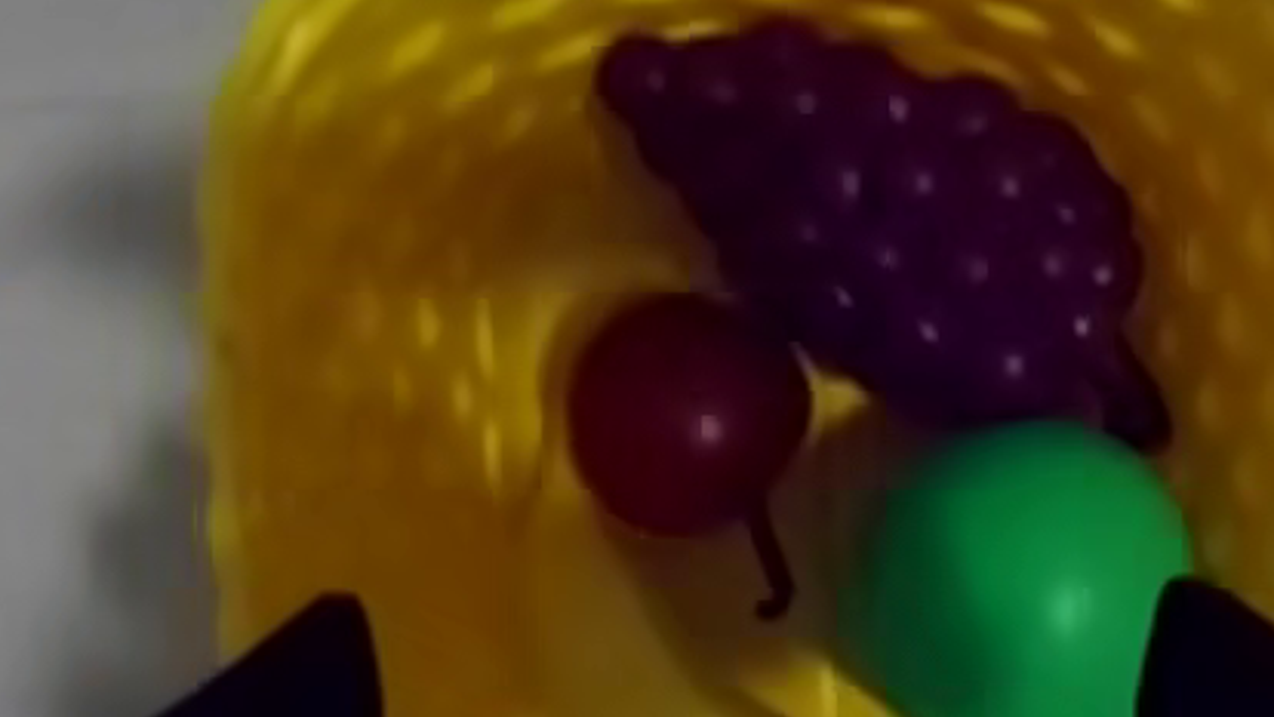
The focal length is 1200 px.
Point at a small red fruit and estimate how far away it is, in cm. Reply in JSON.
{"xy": [684, 410], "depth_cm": 23.7}
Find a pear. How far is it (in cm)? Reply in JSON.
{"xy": [1013, 598], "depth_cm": 21.4}
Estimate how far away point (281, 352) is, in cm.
19.0
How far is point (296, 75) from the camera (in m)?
0.187
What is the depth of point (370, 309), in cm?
22.1
